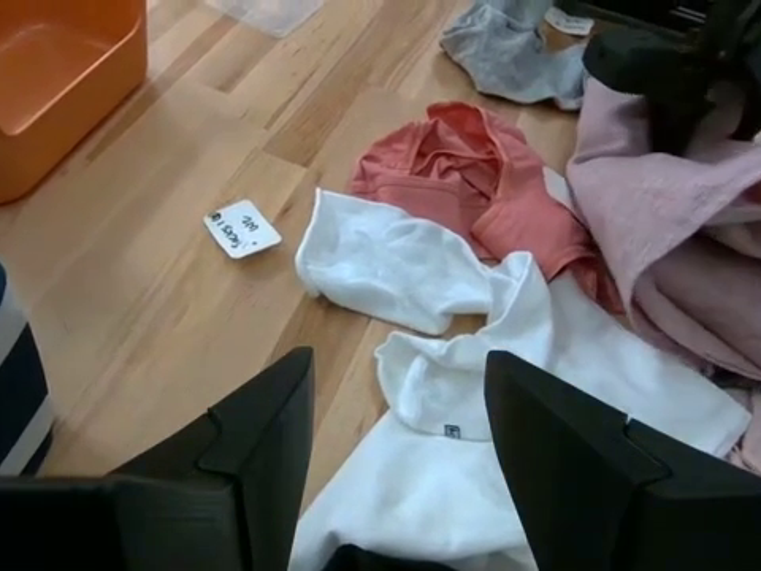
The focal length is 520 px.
- distance camera to the pink cloth at (714, 211): 285 mm
- gap fingertips the paper tag at (244, 235): 253 mm
- the pink cloth at (714, 211) left-right relation to gripper: right
